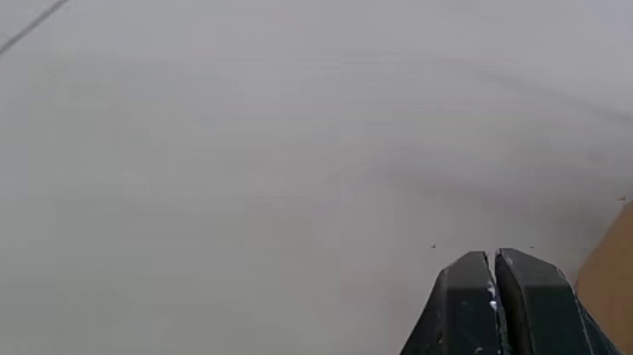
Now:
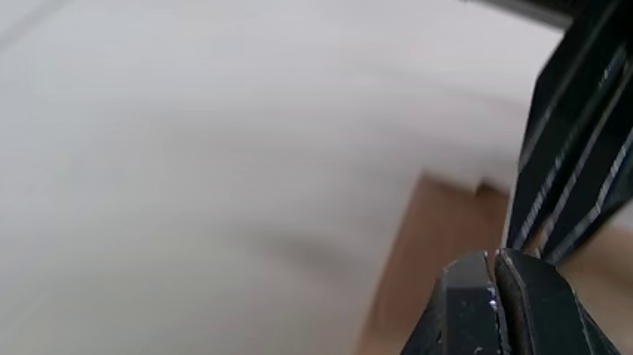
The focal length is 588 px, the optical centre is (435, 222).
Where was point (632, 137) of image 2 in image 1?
moved
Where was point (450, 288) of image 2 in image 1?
on the gripper
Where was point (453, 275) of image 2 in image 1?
on the gripper
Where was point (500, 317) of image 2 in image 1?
on the gripper
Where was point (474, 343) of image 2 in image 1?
on the gripper
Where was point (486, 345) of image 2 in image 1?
on the gripper
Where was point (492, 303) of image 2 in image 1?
on the gripper
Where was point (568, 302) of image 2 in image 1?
on the gripper
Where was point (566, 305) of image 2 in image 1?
on the gripper
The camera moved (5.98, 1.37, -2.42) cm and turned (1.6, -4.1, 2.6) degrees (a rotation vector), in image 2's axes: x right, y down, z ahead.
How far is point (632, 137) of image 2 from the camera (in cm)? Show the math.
Same point in image 1: it moved, so can't triangulate
Estimated depth ~ 11.0 cm
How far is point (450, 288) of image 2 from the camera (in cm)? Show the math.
Same point in image 1: it moves with the camera, so can't triangulate
Estimated depth ~ 7.6 cm
